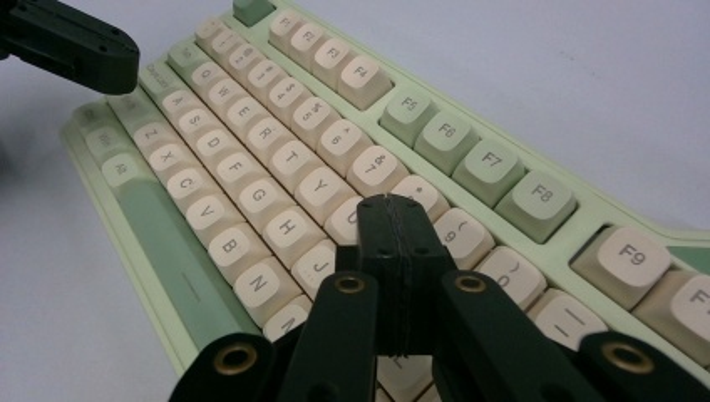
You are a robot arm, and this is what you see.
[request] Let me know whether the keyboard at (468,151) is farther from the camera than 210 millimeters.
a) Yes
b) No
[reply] b
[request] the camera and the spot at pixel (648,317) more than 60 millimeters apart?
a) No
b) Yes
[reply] b
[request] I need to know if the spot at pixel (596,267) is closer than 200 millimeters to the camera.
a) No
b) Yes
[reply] b
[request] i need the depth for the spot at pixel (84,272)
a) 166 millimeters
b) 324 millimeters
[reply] a
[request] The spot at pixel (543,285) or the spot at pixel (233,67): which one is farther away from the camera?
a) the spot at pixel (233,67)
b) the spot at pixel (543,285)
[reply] a
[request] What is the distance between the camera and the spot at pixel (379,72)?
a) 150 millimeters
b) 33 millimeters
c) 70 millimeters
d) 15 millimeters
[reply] a
